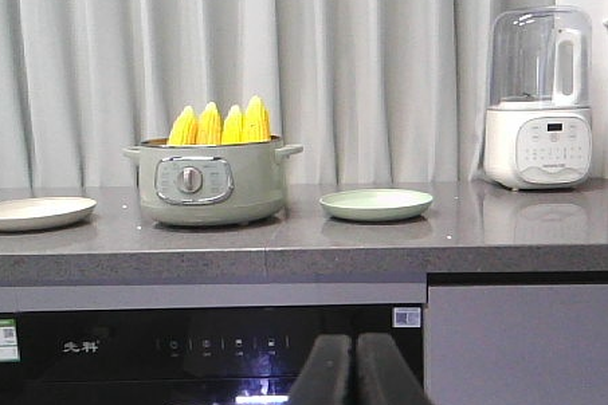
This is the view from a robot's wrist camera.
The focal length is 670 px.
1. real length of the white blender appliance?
about 355 mm
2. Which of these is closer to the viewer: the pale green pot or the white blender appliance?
the pale green pot
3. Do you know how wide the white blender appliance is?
about 215 mm
